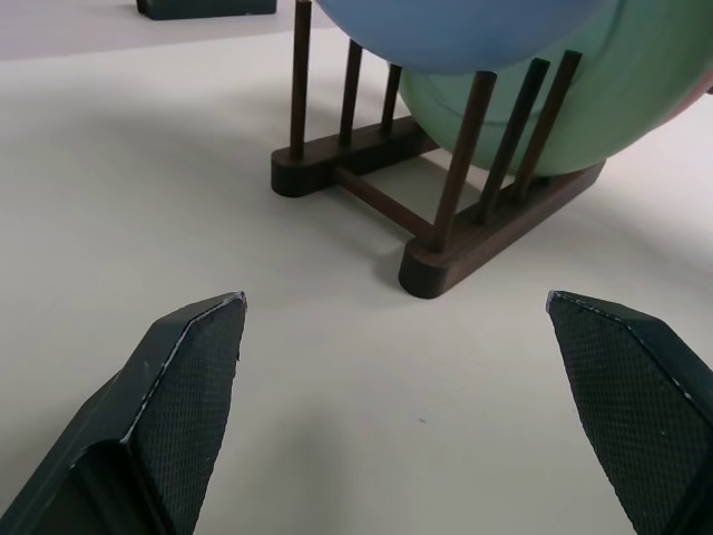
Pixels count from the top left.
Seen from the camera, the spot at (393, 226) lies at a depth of 249 mm.
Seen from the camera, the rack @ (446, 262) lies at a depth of 202 mm.
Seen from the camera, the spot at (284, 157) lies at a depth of 254 mm.
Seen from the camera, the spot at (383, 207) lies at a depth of 235 mm.
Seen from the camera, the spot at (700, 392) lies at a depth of 61 mm.
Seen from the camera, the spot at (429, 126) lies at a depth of 289 mm.
